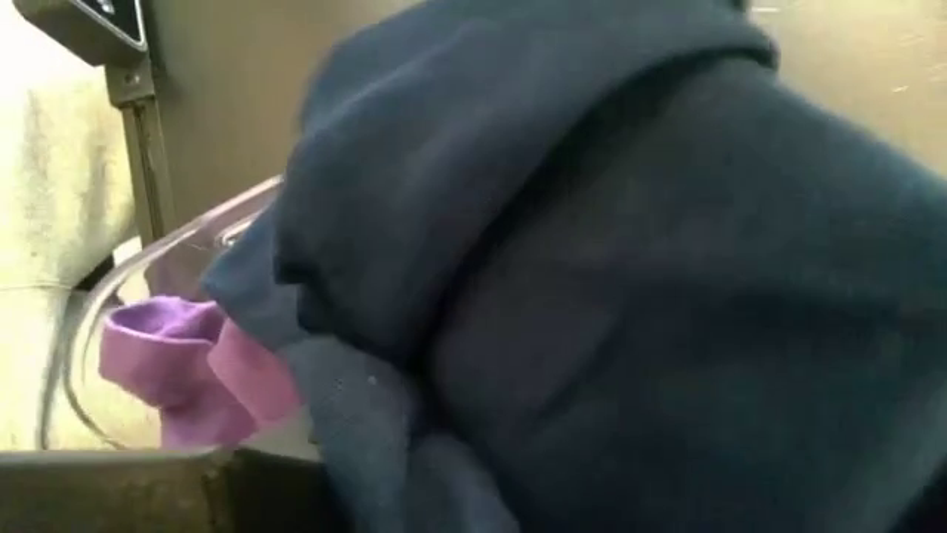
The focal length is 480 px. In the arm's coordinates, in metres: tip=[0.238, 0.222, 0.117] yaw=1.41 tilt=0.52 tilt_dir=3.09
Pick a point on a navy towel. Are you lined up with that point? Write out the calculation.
Navy towel: at (592, 267)
Going straight down, the gripper lands at: (526, 351)
Gap right in the picture ≈ 0.007 m
Gap up in the picture ≈ 0.011 m
Picture right, in the arm's axes = (cos(yaw), sin(yaw)) = (cos(1.41), sin(1.41)) = (0.160, 0.987)
Picture up, in the arm's axes = (-sin(yaw), cos(yaw)) = (-0.987, 0.160)
Move = gap right * picture right + gap up * picture up = 0.007 * (0.160, 0.987) + 0.011 * (-0.987, 0.160) = (-0.010, 0.009) m
Target = tip + move = (0.238, 0.222) + (-0.010, 0.009) = (0.228, 0.231) m
Distance to move = sqrt((-0.010)^2 + 0.009^2) = 0.013 m
Lined up (within 0.02 m)? 0.013 < 0.02, so yes
